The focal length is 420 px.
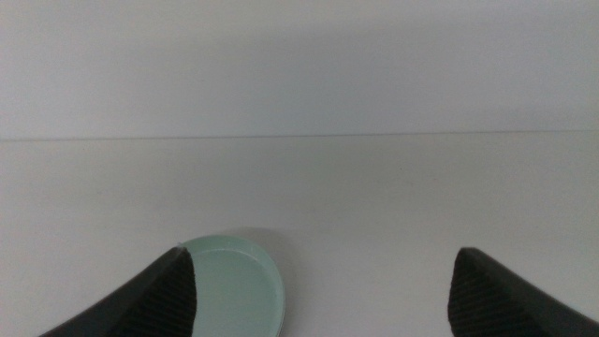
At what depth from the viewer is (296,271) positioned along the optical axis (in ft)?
1.660

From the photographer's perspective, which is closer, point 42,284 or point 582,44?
point 582,44

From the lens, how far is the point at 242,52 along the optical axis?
578mm

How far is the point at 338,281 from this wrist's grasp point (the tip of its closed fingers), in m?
0.382

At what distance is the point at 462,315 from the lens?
11.0cm

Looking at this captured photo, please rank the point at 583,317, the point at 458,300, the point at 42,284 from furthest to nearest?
the point at 42,284 > the point at 458,300 > the point at 583,317

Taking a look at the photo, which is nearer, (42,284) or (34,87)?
(42,284)

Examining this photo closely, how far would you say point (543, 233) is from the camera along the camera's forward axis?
481 millimetres

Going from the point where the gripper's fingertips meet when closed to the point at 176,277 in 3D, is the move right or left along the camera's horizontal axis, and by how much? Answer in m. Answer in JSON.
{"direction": "left", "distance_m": 0.037}

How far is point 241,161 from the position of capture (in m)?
0.652

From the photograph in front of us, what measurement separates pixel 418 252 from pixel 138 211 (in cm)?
38.5

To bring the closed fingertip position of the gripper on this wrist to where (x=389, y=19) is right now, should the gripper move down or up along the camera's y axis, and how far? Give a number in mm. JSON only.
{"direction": "up", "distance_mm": 209}

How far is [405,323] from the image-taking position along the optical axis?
0.437 metres

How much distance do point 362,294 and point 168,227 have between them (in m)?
0.276

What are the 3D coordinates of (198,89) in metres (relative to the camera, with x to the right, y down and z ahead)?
(-0.152, -0.118, 0.640)

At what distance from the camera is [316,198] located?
1.901 ft

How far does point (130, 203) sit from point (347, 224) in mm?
316

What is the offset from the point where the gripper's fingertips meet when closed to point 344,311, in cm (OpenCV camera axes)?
(4.2, 12.4, 34.1)

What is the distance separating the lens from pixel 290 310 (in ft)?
1.551

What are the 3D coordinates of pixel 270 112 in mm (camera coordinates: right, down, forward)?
(-44, -85, 653)

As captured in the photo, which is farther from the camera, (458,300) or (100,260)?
(100,260)

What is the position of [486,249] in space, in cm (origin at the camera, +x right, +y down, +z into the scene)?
(20.9, 9.2, 47.7)

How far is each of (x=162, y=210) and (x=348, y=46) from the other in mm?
340

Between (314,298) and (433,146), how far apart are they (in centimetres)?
28.2

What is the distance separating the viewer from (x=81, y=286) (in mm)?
528

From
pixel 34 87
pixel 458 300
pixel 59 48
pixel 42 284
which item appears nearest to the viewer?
pixel 458 300

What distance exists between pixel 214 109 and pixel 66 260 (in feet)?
0.968
